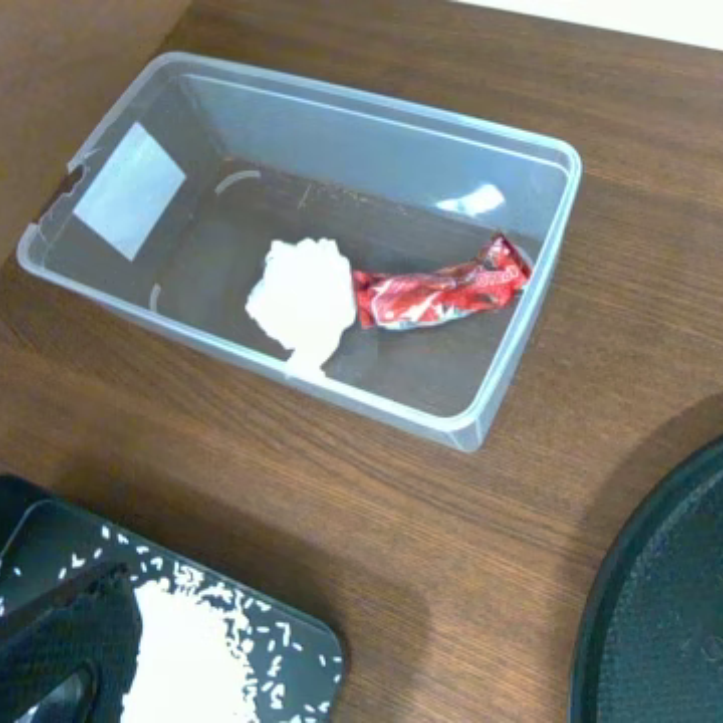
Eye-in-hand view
Projected onto the approach axis, the distance from the fingertips to the red wrapper seen at [402, 300] comes to 0.34 metres.
The arm's lateral step to align the jaws with the red wrapper seen at [402, 300] is 0.04 metres left.
